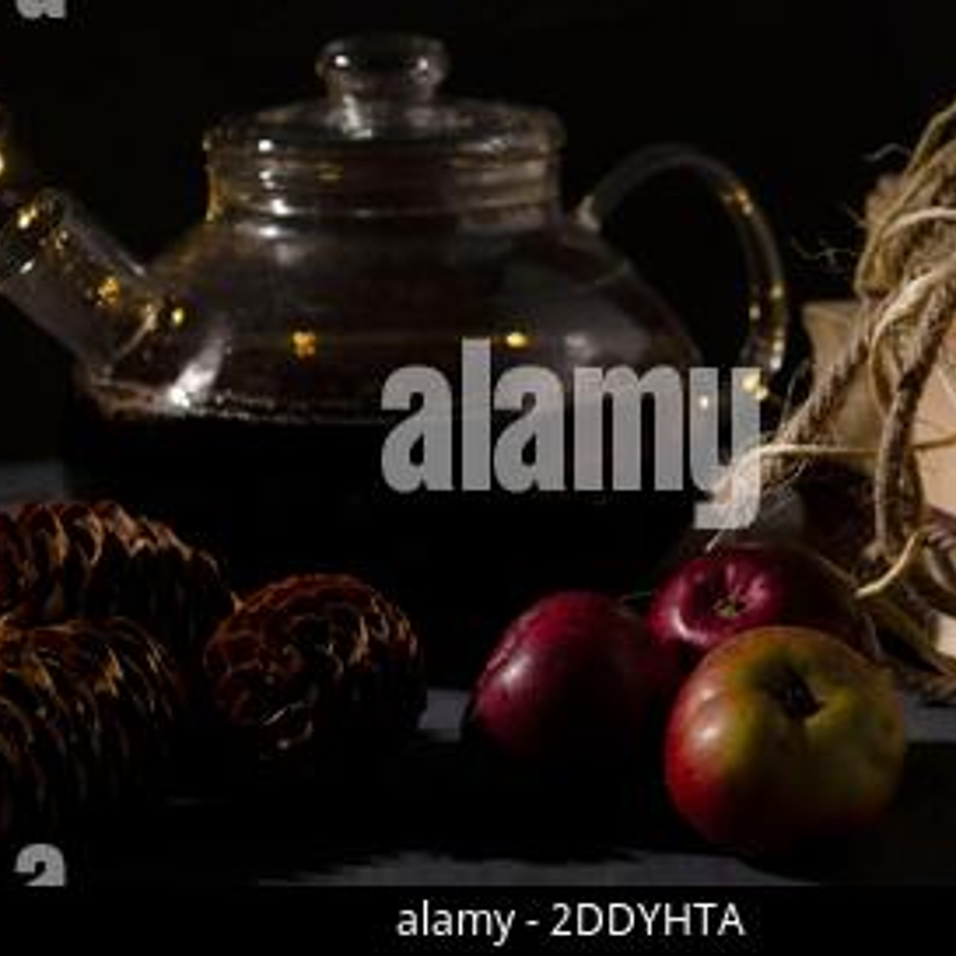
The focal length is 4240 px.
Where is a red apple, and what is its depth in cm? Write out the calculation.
Pixel: (782, 740)
Endpoints: (670, 796), (894, 691)
Apparent size = √((894 − 670)² + (796 − 691)²) = 247 px
Actual size ≈ 5.2 cm
Depth = focal length × actual size / apparent size = 4240 × 5.2 / 247 = 89.3 cm
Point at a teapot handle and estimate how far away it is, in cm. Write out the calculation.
Pixel: (744, 229)
Endpoints: (635, 155), (786, 337)
Apparent size = √((786 − 635)² + (337 − 155)²) = 236 px
Actual size ≈ 6.3 cm
Depth = focal length × actual size / apparent size = 4240 × 6.3 / 236 = 113.2 cm
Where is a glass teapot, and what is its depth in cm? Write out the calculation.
Pixel: (351, 309)
Endpoints: (78, 372), (765, 232)
Apparent size = √((765 − 78)² + (372 − 232)²) = 701 px
Actual size ≈ 17.2 cm
Depth = focal length × actual size / apparent size = 4240 × 17.2 / 701 = 104.0 cm
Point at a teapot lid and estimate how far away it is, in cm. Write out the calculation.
Pixel: (390, 110)
Endpoints: (211, 131), (551, 113)
Apparent size = √((551 − 211)² + (131 − 113)²) = 340 px
Actual size ≈ 8.5 cm
Depth = focal length × actual size / apparent size = 4240 × 8.5 / 340 = 106.0 cm
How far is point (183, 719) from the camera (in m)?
0.925
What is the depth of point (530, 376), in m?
1.028
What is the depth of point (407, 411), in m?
1.014
